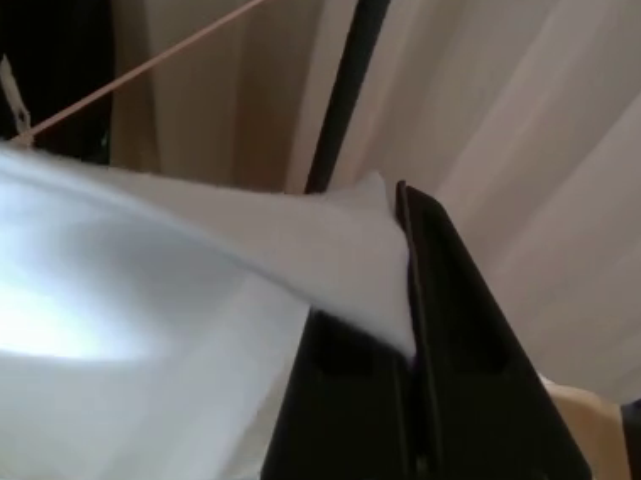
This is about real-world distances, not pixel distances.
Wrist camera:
1. Can you estimate how far pixel (594, 428) is from pixel (312, 97)?
about 43.8 inches
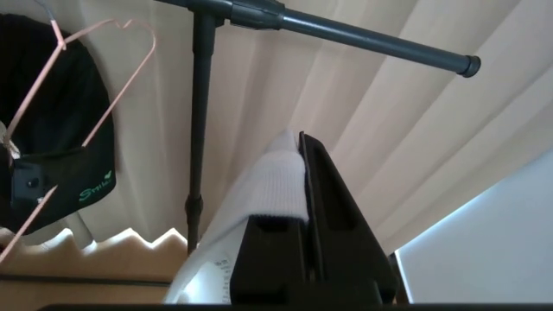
2. Can you estimate how far pixel (498, 50) is from pixel (374, 211)?
about 26.8 inches
